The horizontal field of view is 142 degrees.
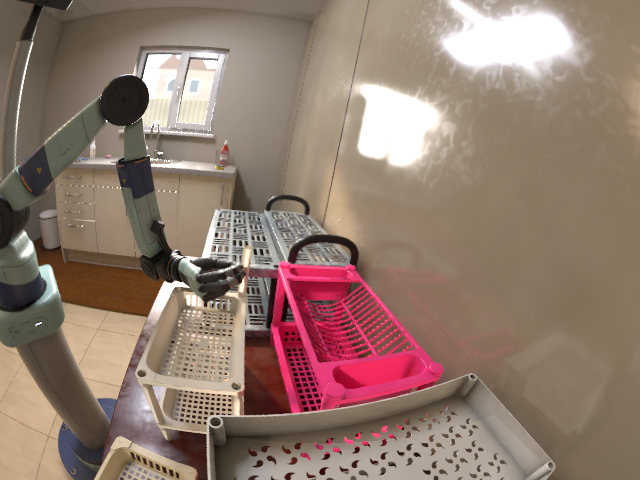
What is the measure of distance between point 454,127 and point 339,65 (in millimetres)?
934

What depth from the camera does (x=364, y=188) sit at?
30.36 inches

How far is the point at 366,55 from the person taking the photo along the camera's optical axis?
0.797 m

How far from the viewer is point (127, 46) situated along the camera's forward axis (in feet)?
4.961

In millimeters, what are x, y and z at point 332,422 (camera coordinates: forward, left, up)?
(231, -13, -196)

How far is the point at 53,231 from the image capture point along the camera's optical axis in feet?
5.262

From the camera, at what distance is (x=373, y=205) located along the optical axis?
28.03 inches

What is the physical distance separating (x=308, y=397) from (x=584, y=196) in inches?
25.61

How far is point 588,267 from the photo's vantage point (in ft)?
0.609

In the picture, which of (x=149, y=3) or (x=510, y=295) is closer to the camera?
(x=510, y=295)

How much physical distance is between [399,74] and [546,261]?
607mm

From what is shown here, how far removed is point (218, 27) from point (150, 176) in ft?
7.719

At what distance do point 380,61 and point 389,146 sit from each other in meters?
0.342

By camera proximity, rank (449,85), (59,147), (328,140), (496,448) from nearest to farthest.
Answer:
(496,448), (59,147), (449,85), (328,140)

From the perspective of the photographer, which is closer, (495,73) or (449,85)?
(495,73)

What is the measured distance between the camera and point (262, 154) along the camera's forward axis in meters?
2.338

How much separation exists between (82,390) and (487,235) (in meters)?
1.078

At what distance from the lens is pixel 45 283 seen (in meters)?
0.368

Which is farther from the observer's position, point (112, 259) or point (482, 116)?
point (112, 259)

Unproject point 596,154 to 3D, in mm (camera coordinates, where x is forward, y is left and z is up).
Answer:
(170, -333, 103)

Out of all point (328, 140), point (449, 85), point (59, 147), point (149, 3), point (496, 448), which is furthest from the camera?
point (149, 3)

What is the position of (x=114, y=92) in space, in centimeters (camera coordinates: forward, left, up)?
(30.6, 36.8, 26.4)

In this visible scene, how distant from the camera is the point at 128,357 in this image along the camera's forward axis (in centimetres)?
105.0
